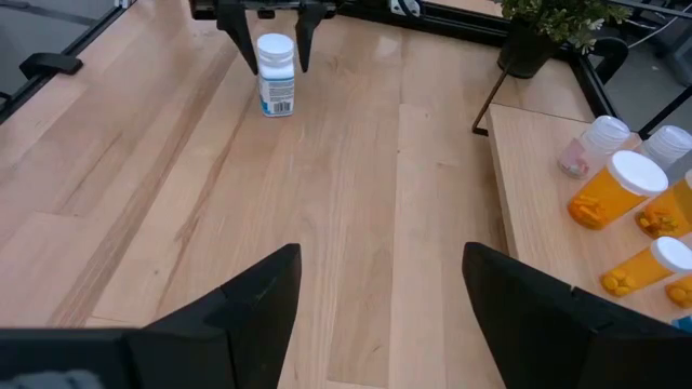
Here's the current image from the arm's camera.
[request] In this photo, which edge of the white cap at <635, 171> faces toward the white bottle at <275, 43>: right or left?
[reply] left
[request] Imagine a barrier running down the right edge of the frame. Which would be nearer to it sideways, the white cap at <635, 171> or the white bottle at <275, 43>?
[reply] the white cap
